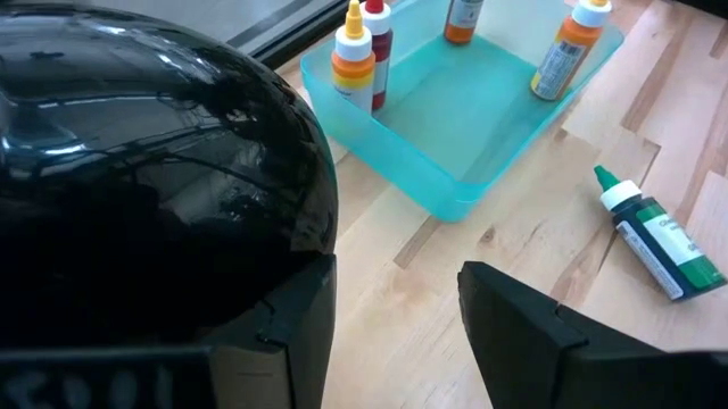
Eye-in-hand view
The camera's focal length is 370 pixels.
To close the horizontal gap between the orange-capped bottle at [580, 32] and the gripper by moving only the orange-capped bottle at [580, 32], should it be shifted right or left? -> left
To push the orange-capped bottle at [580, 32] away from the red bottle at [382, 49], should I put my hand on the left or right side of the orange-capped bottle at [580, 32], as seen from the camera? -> left
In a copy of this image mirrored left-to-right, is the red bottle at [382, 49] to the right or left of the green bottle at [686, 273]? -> right
